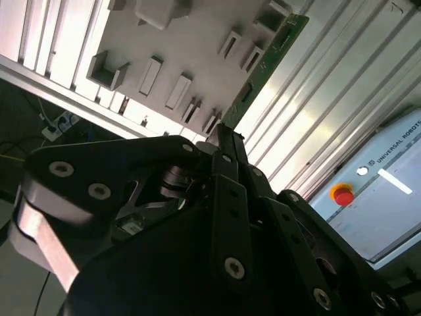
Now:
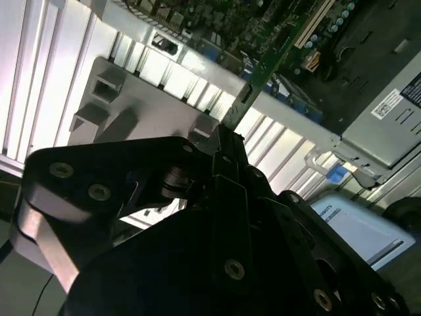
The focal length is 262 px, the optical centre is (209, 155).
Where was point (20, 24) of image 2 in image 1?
out of view
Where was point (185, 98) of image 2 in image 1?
out of view
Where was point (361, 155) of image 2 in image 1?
out of view
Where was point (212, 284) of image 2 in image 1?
on the gripper
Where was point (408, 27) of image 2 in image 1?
out of view
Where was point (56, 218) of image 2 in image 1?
on the gripper
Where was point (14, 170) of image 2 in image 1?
[31, 87]
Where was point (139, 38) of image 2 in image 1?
out of view
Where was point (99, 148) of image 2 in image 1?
on the gripper
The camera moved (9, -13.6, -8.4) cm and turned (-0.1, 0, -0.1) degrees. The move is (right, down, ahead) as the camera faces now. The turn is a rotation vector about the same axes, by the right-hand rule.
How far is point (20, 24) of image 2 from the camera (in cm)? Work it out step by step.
Same point in image 1: out of view, so can't triangulate
Estimated depth ≈ 35.5 cm
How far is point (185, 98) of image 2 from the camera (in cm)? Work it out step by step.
Same point in image 1: out of view, so can't triangulate
Estimated depth ≈ 40.3 cm
